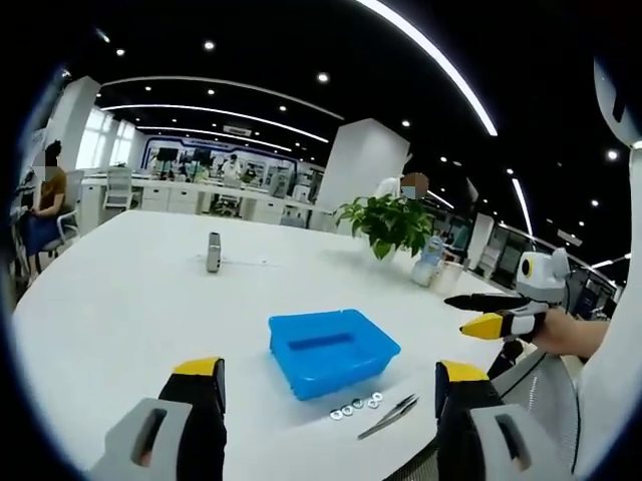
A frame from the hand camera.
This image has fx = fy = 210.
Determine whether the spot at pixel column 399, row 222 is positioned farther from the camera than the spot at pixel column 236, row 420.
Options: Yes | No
Yes
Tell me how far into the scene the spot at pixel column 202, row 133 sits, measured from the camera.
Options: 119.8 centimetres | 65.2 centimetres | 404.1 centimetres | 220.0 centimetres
404.1 centimetres
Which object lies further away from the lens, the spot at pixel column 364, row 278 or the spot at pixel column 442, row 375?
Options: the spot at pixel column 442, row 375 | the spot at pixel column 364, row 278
the spot at pixel column 364, row 278
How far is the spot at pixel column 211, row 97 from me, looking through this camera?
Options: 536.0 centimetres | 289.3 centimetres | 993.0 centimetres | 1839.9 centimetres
289.3 centimetres
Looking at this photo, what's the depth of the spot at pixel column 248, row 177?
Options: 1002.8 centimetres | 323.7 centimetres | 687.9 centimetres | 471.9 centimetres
471.9 centimetres
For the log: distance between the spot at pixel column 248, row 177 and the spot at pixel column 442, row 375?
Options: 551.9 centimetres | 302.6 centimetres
551.9 centimetres
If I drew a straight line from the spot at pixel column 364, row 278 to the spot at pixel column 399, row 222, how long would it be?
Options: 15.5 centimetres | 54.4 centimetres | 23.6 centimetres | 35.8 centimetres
23.6 centimetres
